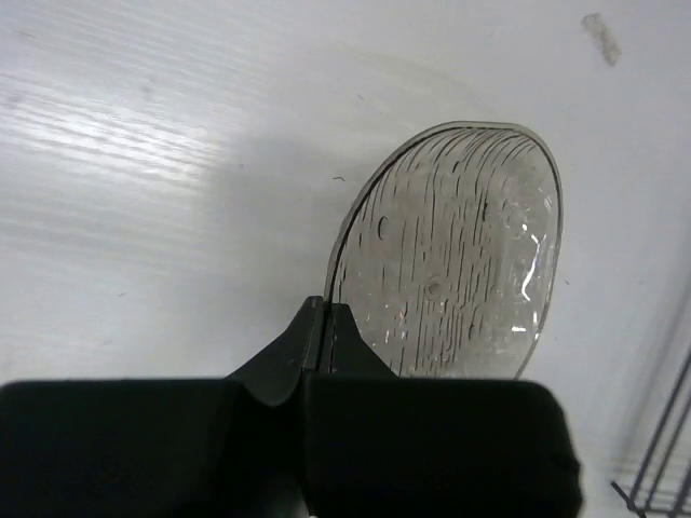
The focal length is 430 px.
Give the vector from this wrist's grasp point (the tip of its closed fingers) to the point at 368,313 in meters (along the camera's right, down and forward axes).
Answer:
(0.015, 0.003, 0.013)

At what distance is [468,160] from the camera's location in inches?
6.82

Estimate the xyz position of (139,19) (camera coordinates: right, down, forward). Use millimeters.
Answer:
(-83, -98, 169)

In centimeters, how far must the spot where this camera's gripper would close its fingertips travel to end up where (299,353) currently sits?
5.5

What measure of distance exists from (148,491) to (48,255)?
185 mm

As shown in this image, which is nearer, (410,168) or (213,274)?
(410,168)

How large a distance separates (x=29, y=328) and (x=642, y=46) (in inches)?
13.04

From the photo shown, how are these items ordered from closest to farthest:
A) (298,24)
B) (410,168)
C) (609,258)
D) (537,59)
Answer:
(410,168) < (298,24) < (537,59) < (609,258)

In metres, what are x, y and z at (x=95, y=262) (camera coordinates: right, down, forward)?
(-0.107, 0.000, 0.181)

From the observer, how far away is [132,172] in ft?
0.584

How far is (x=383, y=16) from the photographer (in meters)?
0.191

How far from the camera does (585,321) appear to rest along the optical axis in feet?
0.815

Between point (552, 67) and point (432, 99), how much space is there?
0.069 metres

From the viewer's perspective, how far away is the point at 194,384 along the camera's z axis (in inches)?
1.35

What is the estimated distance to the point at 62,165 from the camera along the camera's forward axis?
0.171 m

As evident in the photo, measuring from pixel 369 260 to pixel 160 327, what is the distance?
103mm

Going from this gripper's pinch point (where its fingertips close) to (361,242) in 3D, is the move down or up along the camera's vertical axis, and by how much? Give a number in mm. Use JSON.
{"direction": "up", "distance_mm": 24}

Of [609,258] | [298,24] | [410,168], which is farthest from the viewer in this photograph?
[609,258]

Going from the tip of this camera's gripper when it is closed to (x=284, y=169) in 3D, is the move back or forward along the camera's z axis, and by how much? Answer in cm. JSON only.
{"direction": "forward", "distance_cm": 4.3}

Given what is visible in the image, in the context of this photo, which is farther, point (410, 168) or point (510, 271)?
point (510, 271)

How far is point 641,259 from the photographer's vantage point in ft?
0.821

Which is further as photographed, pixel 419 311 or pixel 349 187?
pixel 349 187

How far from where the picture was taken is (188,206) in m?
0.186

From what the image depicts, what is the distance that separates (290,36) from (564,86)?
0.467 feet

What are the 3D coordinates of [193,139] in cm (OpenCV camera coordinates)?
(-6.5, -5.3, 18.1)

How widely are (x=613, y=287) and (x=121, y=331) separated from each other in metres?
0.266

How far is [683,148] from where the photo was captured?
0.243m
